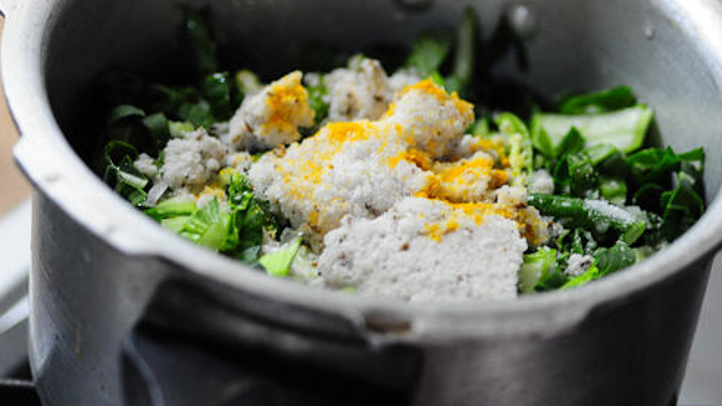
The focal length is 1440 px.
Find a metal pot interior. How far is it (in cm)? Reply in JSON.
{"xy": [366, 8], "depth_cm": 45.5}
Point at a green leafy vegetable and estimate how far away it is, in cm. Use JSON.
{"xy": [603, 127], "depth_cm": 42.7}
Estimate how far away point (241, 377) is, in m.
0.309
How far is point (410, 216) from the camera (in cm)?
35.4
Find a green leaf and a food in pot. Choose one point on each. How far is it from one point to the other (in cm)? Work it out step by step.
Green leaf: at (584, 212), depth ≈ 39.4 cm
Food in pot: at (400, 169), depth ≈ 37.2 cm
Gap across the image ≈ 5.1 cm
Depth gap = 39.4 - 37.2 = 2.2 cm
Distance = √(gap across the image² + depth gap²) = √(5.1² + 2.2²) = 5.6 cm
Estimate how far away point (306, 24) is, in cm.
45.5
